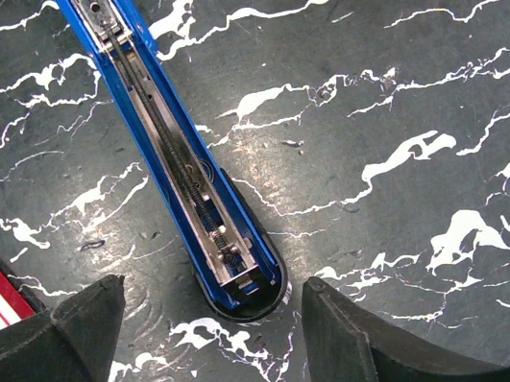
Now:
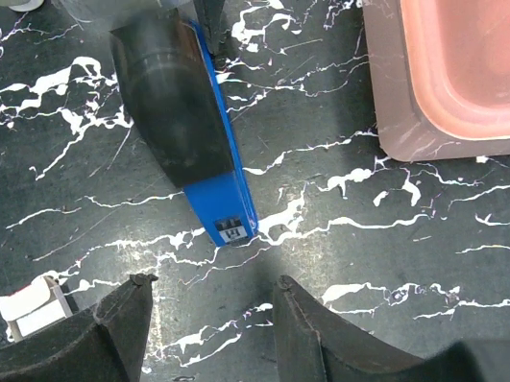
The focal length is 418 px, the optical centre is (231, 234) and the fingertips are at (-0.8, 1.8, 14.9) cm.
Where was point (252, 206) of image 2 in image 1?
[135, 16]
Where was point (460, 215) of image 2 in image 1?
out of view
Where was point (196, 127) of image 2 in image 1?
out of view
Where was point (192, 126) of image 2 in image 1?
out of view
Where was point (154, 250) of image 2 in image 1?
[19, 97]
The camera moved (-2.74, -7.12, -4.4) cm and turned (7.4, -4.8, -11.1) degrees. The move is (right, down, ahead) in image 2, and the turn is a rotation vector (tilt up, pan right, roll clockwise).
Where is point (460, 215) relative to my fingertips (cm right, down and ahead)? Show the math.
In image 1: out of view, so can't triangulate
Estimated depth ≈ 25.9 cm
Right of the camera = (x - centre x) * depth / focal length = (460 - 231) * 25.9 / 418 = 14.2 cm
Down from the camera = (y - centre y) * depth / focal length = (215 - 234) * 25.9 / 418 = -1.2 cm
From the fingertips = (right, down, depth) - fingertips = (14.2, -1.2, 25.9) - (-0.8, 1.8, 14.9) = (15.0, -3.0, 11.0) cm
Would closing now pinch that exact spot? no
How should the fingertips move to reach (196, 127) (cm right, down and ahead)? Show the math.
In image 1: out of view, so can't triangulate
Estimated depth ≈ 14.5 cm
Right of the camera = (x - centre x) * depth / focal length = (196 - 231) * 14.5 / 418 = -1.2 cm
Down from the camera = (y - centre y) * depth / focal length = (127 - 234) * 14.5 / 418 = -3.7 cm
From the fingertips = (right, down, depth) - fingertips = (-1.2, -3.7, 14.5) - (-0.8, 1.8, 14.9) = (-0.4, -5.5, -0.4) cm
Would closing now pinch that exact spot? no
